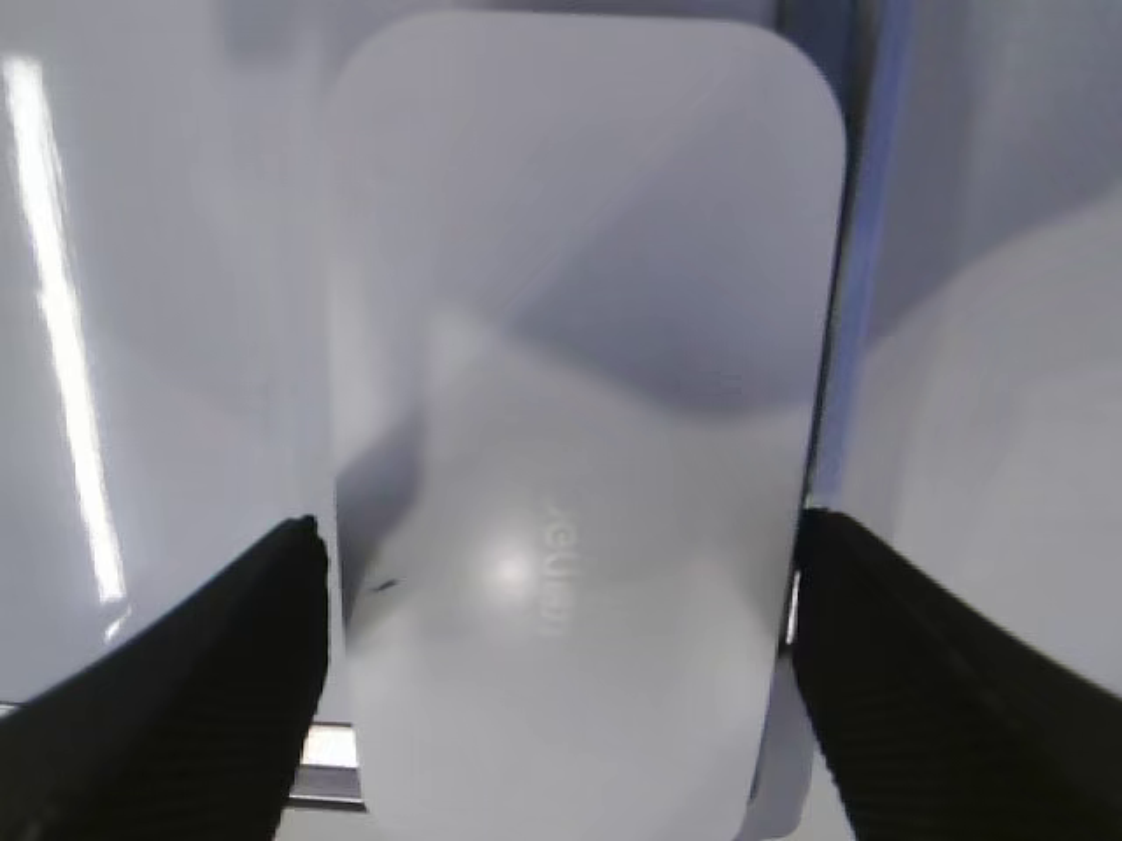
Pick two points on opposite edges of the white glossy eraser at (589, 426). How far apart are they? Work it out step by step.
Physical size ≈ 6.0 cm
Endpoints: (342, 426), (810, 426)
Size in pixels = 810 - 342 = 468 px
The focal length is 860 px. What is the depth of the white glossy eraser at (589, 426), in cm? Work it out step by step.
Depth = focal length × physical size / size in pixels = 860 × 6.0 / 468 = 11.0 cm
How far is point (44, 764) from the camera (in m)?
0.066
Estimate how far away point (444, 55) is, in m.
0.099
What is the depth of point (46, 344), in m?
0.156
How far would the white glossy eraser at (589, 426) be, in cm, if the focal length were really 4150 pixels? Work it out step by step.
Depth = focal length × physical size / size in pixels = 4150 × 6.0 / 468 = 53.2 cm
